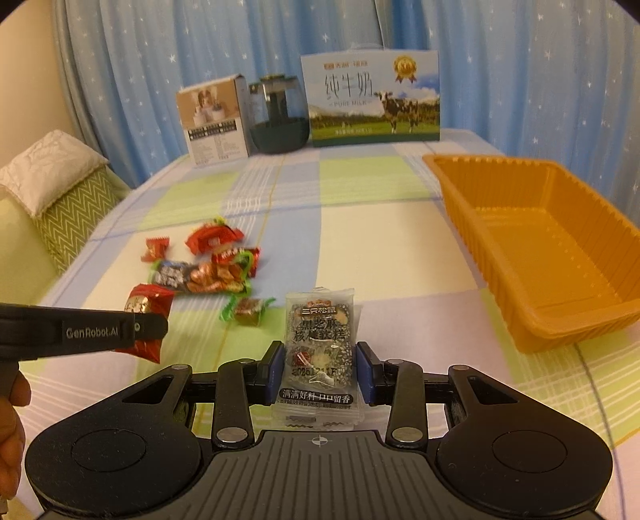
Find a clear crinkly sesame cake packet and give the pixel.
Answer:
(320,352)

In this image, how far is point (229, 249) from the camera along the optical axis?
321 mm

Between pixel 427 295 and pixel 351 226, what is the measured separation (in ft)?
0.43

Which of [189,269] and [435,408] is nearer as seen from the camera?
[435,408]

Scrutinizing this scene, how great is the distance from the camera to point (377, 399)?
0.09 m

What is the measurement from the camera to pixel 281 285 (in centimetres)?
27.7

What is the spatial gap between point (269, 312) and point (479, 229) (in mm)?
181

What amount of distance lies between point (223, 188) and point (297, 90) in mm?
270

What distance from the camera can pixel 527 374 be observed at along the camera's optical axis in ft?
0.55

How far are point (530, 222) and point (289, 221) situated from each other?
1.006 ft

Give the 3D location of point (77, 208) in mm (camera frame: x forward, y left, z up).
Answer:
(884, 958, 273)

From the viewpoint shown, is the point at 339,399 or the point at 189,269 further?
the point at 189,269

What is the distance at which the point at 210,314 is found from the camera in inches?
10.17

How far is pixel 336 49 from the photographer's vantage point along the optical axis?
685 millimetres

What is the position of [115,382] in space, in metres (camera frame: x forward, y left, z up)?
(0.205, 0.176, -0.091)

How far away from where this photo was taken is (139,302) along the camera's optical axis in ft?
0.62

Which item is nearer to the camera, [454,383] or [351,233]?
[454,383]

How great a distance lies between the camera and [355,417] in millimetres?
123
